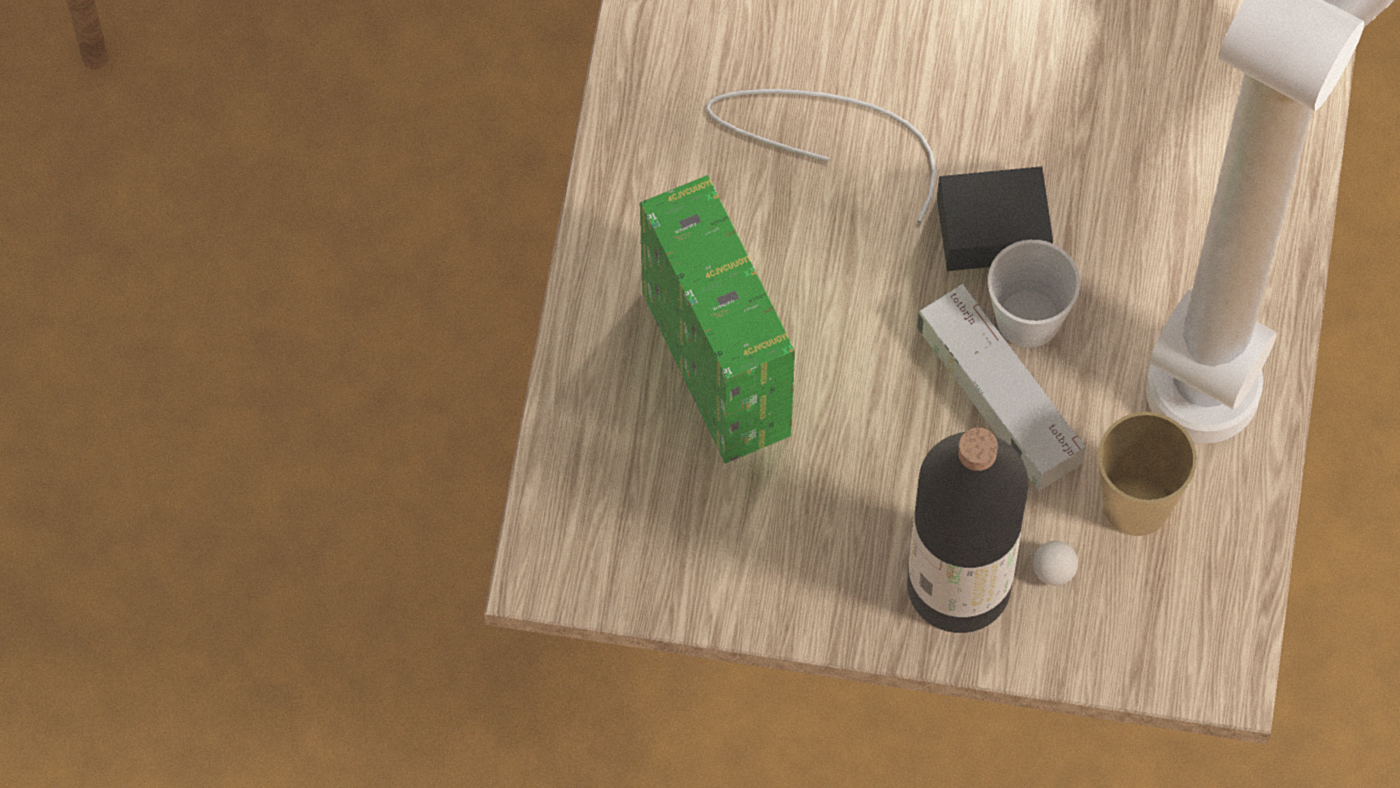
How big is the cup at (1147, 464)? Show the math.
Real size ~ 10.7 cm
Opposite edges: (1147, 412), (1147, 534)
Size in pixels = 534 - 412 = 122 px
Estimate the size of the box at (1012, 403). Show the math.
Real size ~ 18.7 cm
Opposite edges: (936, 301), (1065, 474)
Size in pixels = sqrt((1065 - 936)**2 + (474 - 301)**2) = 216 px
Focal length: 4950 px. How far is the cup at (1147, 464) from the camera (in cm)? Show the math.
Depth = focal length * real size / size in pixels = 4950 * 10.7 / 122 = 434.1 cm
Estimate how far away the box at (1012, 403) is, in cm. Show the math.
Depth = focal length * real size / size in pixels = 4950 * 18.7 / 216 = 428.5 cm
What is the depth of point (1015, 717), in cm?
489.2
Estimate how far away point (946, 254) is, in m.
4.257
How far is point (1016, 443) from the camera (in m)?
4.172
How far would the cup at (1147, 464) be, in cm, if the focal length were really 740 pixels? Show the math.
Depth = focal length * real size / size in pixels = 740 * 10.7 / 122 = 64.9 cm
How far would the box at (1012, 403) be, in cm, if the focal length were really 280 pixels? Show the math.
Depth = focal length * real size / size in pixels = 280 * 18.7 / 216 = 24.2 cm
